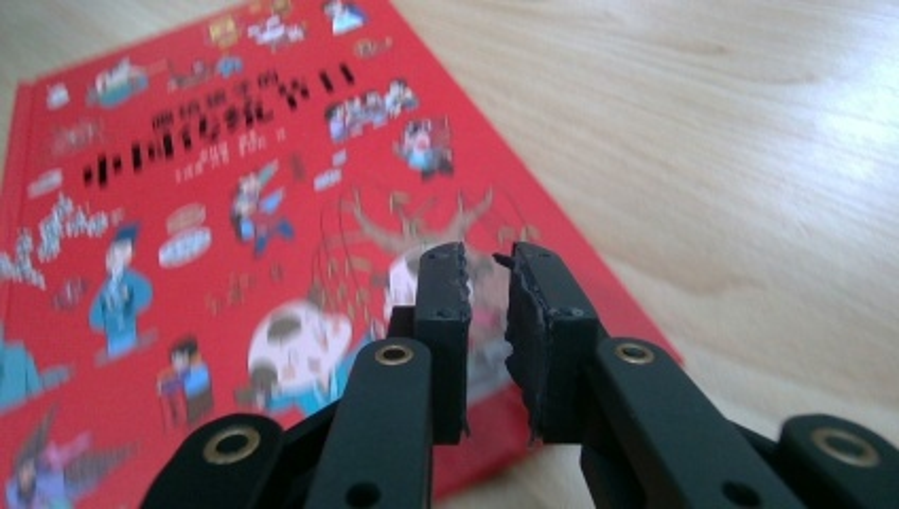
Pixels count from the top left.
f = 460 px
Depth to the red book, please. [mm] Roughly 154 mm.
